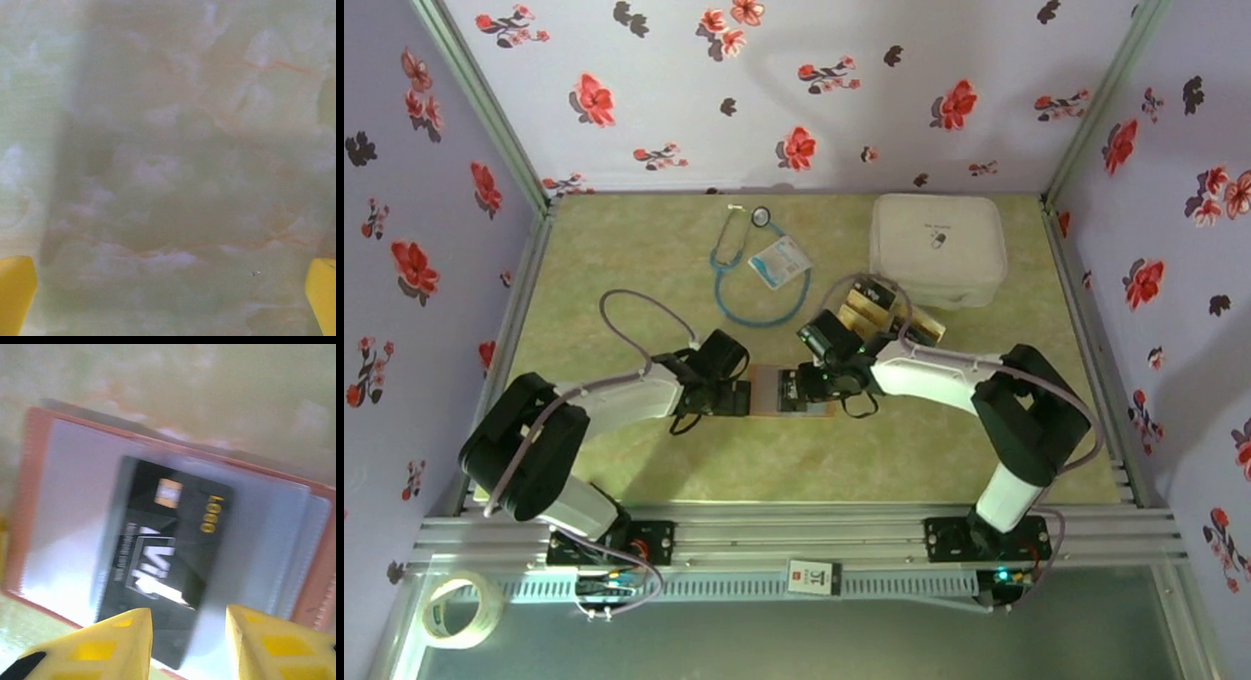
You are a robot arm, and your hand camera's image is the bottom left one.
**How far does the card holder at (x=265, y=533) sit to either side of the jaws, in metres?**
For the card holder at (x=265, y=533): 0.033 metres right.

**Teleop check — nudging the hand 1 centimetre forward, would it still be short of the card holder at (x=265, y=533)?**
Yes

